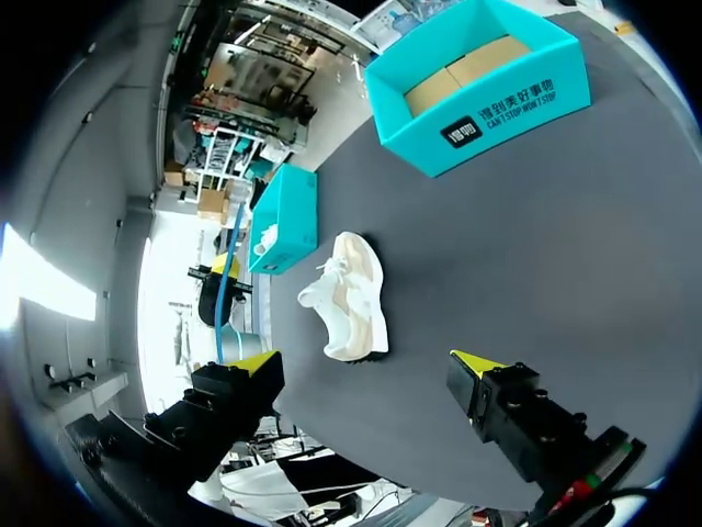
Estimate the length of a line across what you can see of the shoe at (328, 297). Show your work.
True span ≈ 16.6 cm
Opposite edges: (297, 300), (379, 294)
Span in the image = √((379 - 297)² + (300 - 294)²) = 82 px
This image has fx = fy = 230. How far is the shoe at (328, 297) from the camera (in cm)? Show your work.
Distance from the camera = focal length · true span / span in the image = 230 · 16.6 / 82 = 46.6 cm
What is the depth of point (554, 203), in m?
0.239
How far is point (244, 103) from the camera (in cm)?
237.7
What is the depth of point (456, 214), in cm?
36.8
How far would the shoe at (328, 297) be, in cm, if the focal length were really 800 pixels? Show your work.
Distance from the camera = focal length · true span / span in the image = 800 · 16.6 / 82 = 162.0 cm
